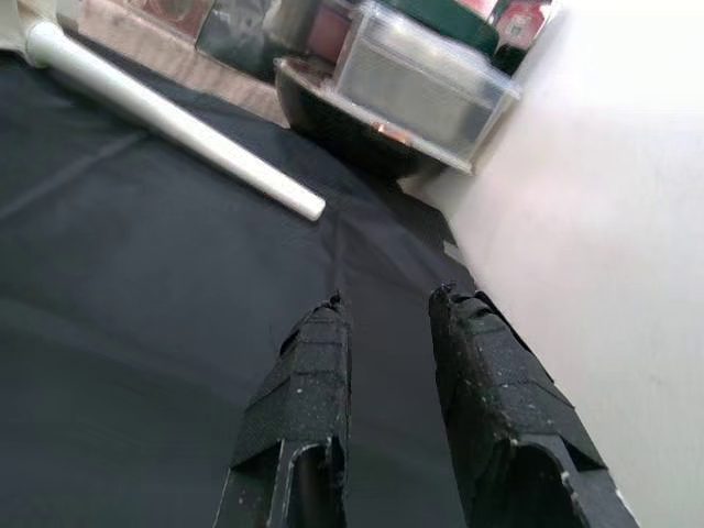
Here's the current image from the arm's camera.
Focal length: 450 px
**Depth comparison between the spot at (282,256) and the dark bowl seen at (340,120): which is farther?**
dark bowl seen at (340,120)

**Does the spot at (367,70) lie farther from the camera than the spot at (254,441)? True or false?**
True

**So which is further, the spot at (358,109) or the spot at (53,133)?**
spot at (358,109)

**Work out whether the spot at (264,143) or the spot at (15,325) is the more distant one.**
spot at (264,143)

**The dark bowl seen at (340,120) and the spot at (358,109): distance, in mm?**
29

**how far apart the spot at (15,325) and the spot at (367,70)
Give it in mm.**
541

